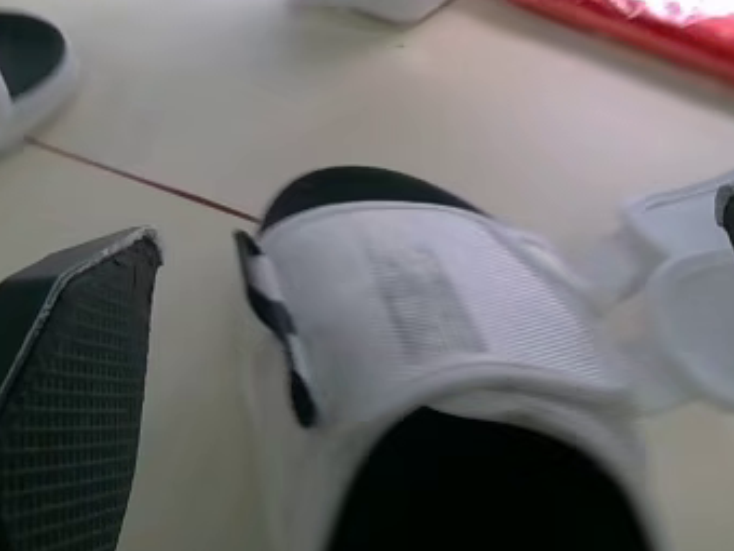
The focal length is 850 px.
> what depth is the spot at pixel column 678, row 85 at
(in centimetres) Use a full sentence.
The distance between the lens and the spot at pixel column 678, row 85 is 39.2 centimetres.
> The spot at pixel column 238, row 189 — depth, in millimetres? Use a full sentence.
Relative to the camera, the spot at pixel column 238, row 189 sits at a depth of 311 millimetres.
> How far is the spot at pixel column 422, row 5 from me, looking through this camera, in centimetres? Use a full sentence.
Measured from the camera, the spot at pixel column 422, row 5 is 40.8 centimetres away.
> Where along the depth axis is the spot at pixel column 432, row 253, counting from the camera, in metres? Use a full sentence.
The distance from the camera to the spot at pixel column 432, row 253 is 0.179 metres.
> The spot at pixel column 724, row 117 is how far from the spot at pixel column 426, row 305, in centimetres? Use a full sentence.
Taking depth into account, the spot at pixel column 426, row 305 and the spot at pixel column 724, row 117 are 27.1 centimetres apart.
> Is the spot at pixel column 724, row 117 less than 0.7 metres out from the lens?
Yes
